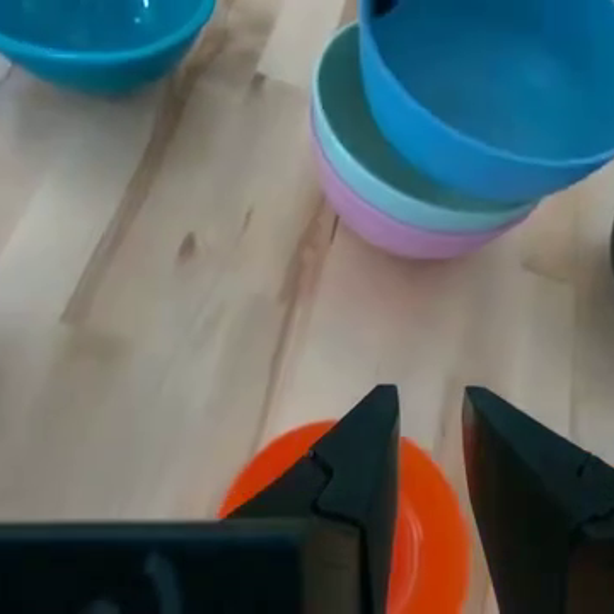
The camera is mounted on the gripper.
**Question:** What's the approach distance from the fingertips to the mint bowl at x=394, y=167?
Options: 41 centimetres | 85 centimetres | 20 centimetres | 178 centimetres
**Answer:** 20 centimetres

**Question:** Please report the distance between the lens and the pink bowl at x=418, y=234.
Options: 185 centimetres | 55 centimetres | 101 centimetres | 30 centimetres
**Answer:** 30 centimetres

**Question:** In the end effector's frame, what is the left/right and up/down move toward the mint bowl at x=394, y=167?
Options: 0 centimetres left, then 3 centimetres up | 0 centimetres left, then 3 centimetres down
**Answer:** 0 centimetres left, then 3 centimetres up

